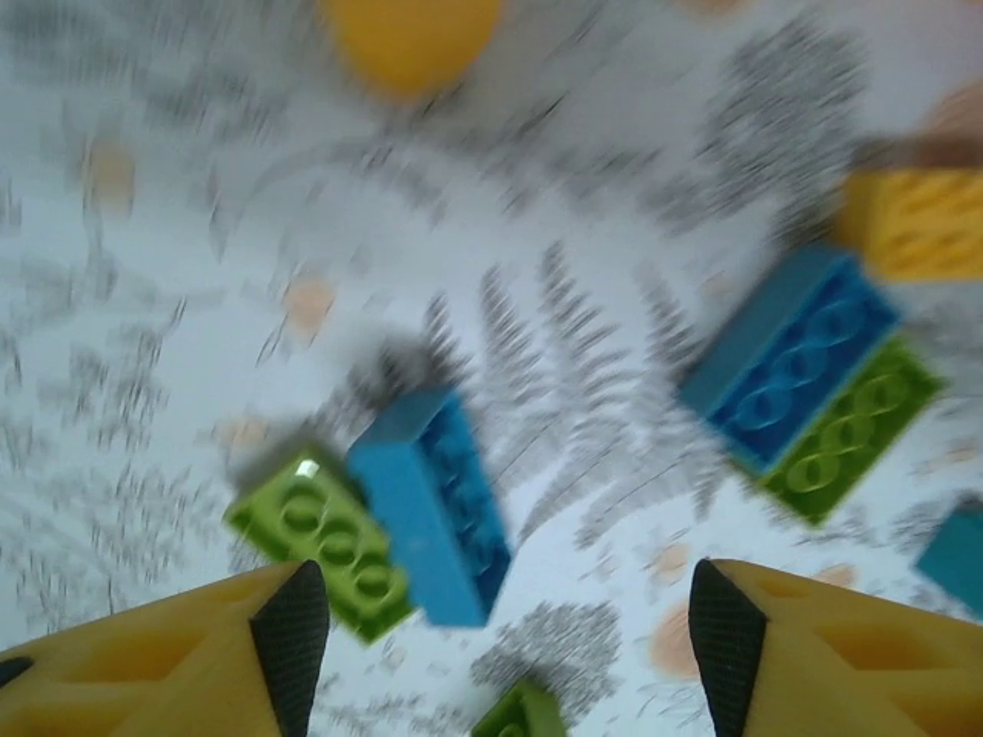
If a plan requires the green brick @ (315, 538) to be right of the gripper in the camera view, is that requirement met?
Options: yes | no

no

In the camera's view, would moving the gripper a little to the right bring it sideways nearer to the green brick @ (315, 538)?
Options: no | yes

no

